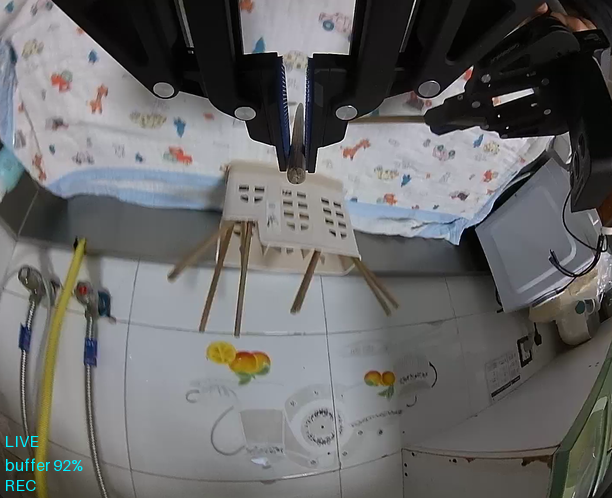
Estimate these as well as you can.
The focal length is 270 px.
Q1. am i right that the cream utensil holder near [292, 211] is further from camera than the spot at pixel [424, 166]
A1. nope

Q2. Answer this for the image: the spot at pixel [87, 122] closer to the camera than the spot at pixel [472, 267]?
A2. yep

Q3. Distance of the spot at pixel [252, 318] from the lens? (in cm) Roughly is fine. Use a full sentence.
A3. In this image, the depth of the spot at pixel [252, 318] is roughly 42 cm.

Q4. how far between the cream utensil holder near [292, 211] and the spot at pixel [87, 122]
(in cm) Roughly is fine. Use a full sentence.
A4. The 3D distance between the cream utensil holder near [292, 211] and the spot at pixel [87, 122] comes to 34 cm.

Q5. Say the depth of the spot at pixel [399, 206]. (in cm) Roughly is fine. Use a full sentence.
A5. From the viewpoint of this photo, the spot at pixel [399, 206] is 51 cm away.

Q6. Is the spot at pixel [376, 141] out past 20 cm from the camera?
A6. yep

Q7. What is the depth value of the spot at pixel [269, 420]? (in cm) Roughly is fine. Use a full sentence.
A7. The z-distance from the camera to the spot at pixel [269, 420] is 35 cm.

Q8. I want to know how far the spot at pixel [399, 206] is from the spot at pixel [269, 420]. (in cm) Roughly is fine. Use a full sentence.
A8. The actual distance between the spot at pixel [399, 206] and the spot at pixel [269, 420] is close to 46 cm.

